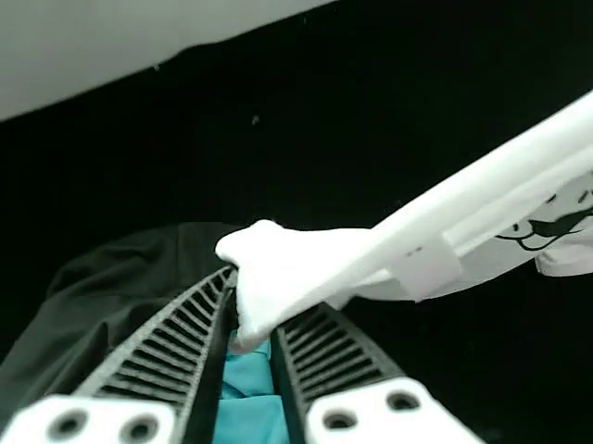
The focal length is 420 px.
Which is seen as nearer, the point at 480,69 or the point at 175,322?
the point at 175,322

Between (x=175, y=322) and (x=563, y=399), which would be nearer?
(x=175, y=322)

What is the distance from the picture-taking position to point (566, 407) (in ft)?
0.961

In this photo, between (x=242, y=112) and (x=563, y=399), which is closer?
(x=563, y=399)

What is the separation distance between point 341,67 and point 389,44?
2.23 inches

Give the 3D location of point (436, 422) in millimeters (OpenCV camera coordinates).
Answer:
(24, 35, 73)

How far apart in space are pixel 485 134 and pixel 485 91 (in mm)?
53

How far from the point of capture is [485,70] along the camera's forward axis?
1.403 feet

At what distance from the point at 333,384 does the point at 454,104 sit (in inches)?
15.74

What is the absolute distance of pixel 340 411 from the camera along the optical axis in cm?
7.7

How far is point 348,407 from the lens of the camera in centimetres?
7.6

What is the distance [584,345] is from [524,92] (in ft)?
0.771

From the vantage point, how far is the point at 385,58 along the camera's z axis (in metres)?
0.451

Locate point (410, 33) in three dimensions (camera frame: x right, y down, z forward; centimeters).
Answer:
(12.3, -20.3, 45.4)

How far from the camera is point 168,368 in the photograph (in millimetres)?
87

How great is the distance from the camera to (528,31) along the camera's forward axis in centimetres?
43.0

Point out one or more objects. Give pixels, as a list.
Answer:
- dark shirt (103, 296)

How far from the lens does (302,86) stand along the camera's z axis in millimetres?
459
